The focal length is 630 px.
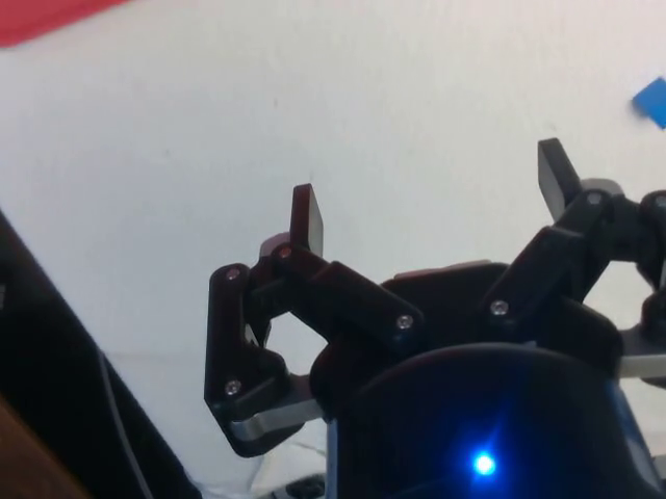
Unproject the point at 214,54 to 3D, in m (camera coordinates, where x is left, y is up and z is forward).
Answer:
(0.101, 0.173, 0.535)

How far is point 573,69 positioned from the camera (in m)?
0.562

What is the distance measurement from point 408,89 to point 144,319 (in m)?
0.402

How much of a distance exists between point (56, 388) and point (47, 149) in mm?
814

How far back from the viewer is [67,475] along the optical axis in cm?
109.9

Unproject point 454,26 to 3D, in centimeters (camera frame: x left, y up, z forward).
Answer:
(-9.9, 19.5, 53.1)

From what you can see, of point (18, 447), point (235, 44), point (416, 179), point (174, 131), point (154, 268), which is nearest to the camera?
point (235, 44)

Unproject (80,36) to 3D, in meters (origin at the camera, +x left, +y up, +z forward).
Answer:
(0.207, 0.182, 0.519)

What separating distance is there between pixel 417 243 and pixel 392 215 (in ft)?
0.162

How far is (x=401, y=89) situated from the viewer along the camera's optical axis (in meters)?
0.565

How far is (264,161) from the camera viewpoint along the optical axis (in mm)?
606

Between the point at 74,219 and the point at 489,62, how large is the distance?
16.75 inches

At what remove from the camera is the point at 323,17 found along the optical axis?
1.704 ft

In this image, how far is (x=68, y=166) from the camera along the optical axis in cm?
59.9

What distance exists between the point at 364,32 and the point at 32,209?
365 mm

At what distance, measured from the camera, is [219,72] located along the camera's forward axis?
545 mm

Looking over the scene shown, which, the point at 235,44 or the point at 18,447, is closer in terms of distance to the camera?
the point at 235,44

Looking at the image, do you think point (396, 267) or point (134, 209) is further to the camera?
point (396, 267)

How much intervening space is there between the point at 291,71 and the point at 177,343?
37.7 cm

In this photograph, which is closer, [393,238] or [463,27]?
[463,27]

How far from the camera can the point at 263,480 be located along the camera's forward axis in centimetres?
97.8

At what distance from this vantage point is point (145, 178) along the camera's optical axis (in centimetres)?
61.1

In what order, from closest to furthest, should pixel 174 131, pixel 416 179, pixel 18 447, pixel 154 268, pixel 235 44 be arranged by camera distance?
1. pixel 235 44
2. pixel 174 131
3. pixel 416 179
4. pixel 154 268
5. pixel 18 447
